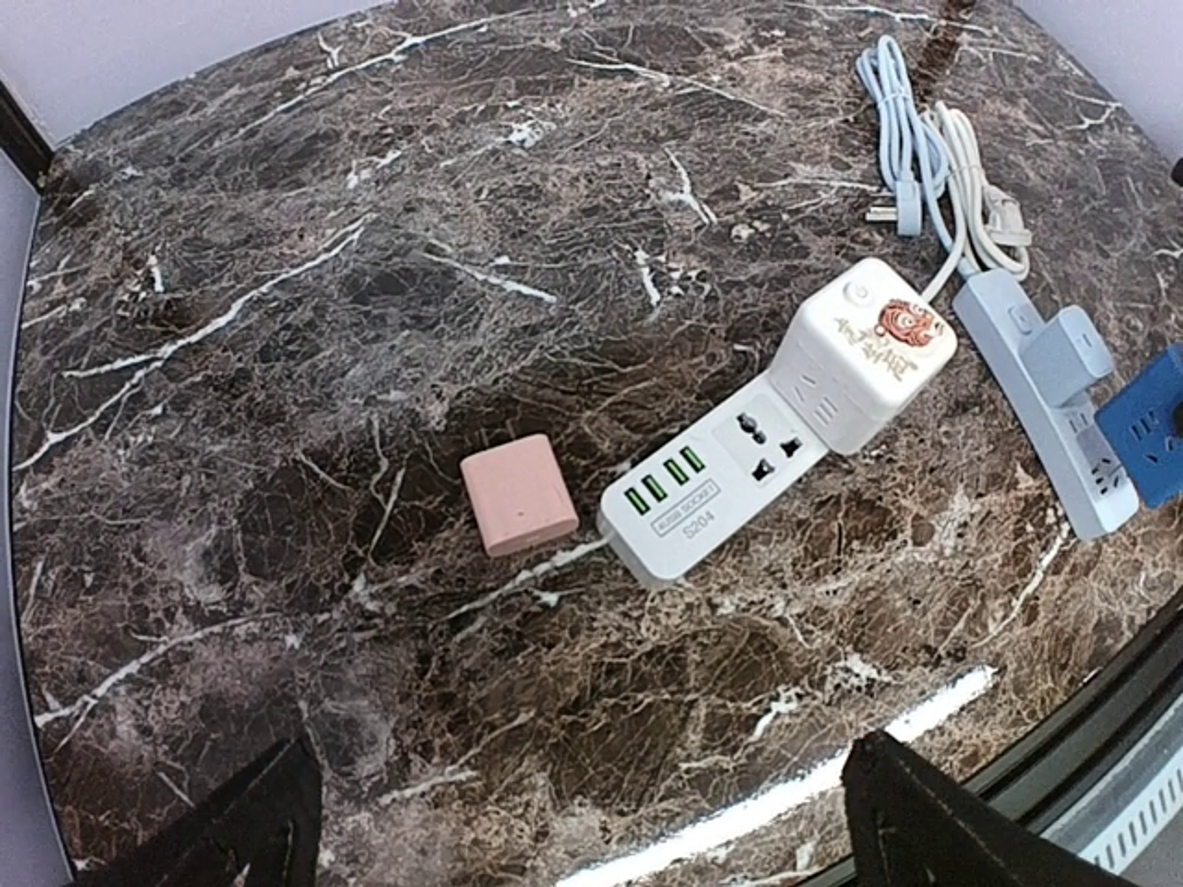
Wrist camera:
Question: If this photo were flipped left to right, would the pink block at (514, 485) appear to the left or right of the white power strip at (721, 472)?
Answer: right

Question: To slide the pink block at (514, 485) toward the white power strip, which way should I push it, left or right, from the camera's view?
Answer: right

